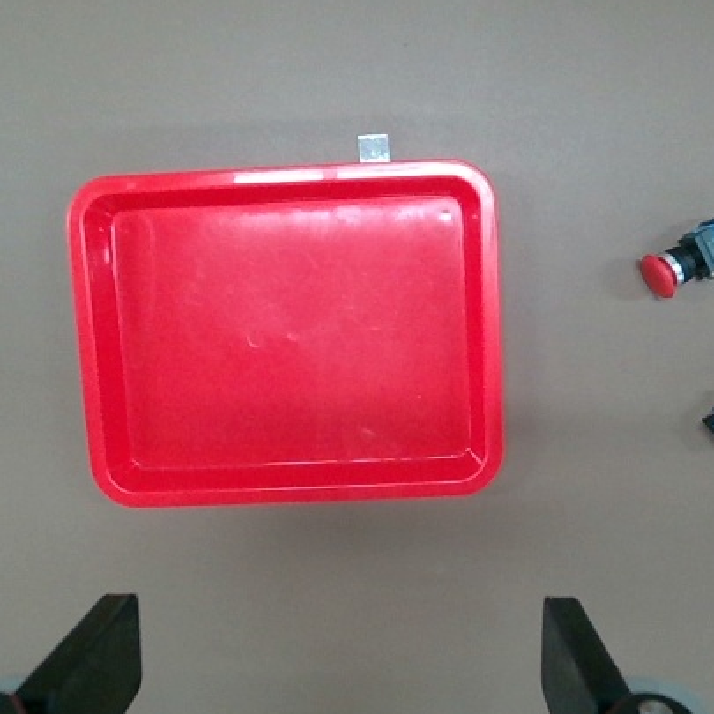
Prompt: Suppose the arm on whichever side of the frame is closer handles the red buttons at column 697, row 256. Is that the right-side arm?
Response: Yes

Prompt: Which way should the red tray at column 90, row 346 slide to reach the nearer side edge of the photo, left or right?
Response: Left

